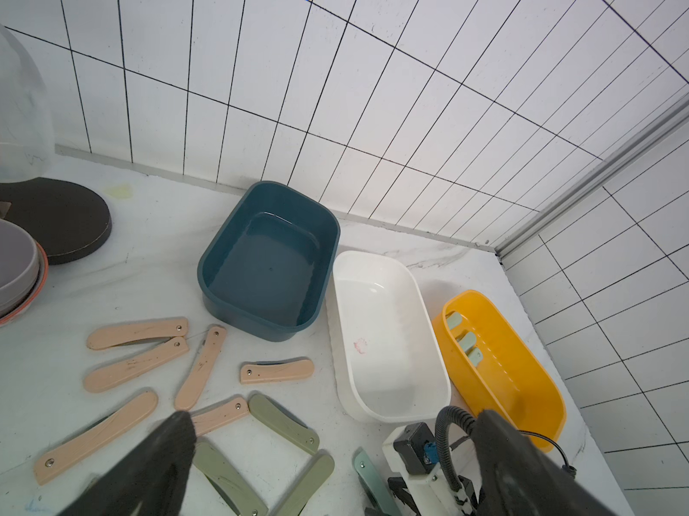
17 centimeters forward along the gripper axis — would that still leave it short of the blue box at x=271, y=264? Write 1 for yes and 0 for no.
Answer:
1
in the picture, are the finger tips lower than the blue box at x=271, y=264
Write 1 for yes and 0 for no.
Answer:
1
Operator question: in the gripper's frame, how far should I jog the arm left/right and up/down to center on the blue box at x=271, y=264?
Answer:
left 9.1 centimeters and down 13.2 centimeters
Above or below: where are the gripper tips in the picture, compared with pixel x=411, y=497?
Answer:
above
